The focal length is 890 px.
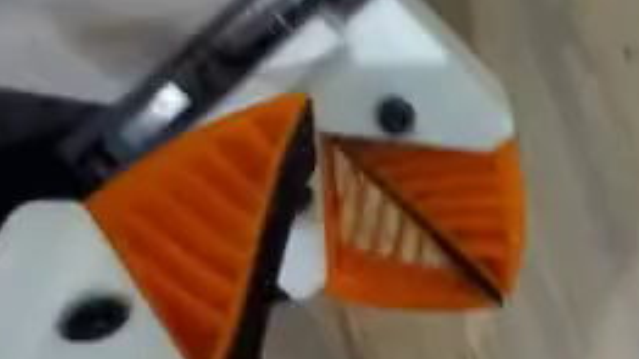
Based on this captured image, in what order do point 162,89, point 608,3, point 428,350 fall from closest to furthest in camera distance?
point 162,89
point 608,3
point 428,350

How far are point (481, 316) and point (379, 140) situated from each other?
0.783 ft

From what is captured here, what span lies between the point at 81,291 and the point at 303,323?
14.17 inches

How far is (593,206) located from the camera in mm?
412

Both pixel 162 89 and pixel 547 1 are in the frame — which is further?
pixel 547 1

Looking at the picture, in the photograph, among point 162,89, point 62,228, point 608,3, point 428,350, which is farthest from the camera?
point 428,350

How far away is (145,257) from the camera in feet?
0.456

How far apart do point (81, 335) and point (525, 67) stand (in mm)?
292

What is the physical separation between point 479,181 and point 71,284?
0.137m

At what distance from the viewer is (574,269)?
1.414ft

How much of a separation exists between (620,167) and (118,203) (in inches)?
11.76

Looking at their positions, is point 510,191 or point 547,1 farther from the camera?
point 547,1

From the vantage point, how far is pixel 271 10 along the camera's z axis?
0.698ft

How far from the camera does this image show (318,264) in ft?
0.848

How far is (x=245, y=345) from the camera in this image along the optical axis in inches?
5.02

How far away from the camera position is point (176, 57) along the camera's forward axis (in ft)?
0.727

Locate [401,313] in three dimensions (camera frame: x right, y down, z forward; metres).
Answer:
(0.043, 0.068, 0.468)

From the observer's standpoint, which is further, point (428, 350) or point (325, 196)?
point (428, 350)

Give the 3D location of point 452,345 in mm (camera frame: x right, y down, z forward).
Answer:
(69, 86, 471)

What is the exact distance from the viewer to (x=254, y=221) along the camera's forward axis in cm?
14.5

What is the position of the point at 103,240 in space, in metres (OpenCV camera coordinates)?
(-0.031, 0.008, 0.140)

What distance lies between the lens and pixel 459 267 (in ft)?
0.851

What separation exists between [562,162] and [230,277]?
0.980ft
